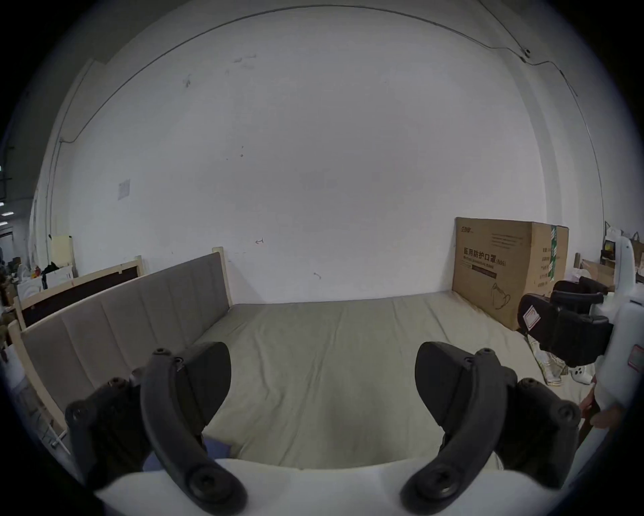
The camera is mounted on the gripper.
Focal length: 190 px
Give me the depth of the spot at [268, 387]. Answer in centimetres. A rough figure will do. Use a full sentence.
The spot at [268, 387] lies at roughly 49cm from the camera.

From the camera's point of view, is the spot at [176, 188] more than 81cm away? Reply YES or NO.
YES.

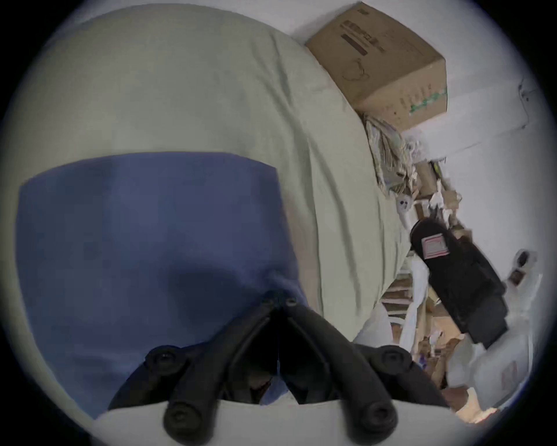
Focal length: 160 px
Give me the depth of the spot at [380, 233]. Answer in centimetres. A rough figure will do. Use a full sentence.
The spot at [380, 233] lies at roughly 31cm from the camera.

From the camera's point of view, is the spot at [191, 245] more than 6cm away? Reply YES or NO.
YES.

